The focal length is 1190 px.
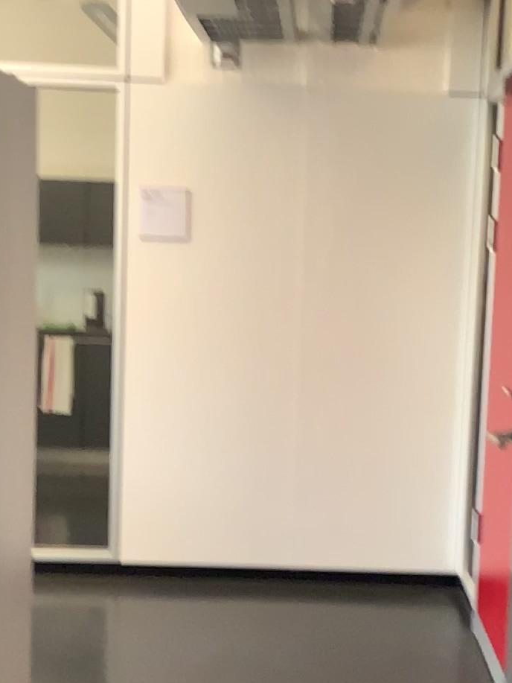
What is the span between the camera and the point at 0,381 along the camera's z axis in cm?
317

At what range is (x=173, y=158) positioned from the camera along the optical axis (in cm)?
505

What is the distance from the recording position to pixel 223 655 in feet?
14.0

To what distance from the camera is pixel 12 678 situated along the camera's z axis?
3480 millimetres

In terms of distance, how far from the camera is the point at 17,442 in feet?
11.2

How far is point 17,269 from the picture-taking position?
10.9 feet

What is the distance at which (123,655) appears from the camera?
4229 millimetres
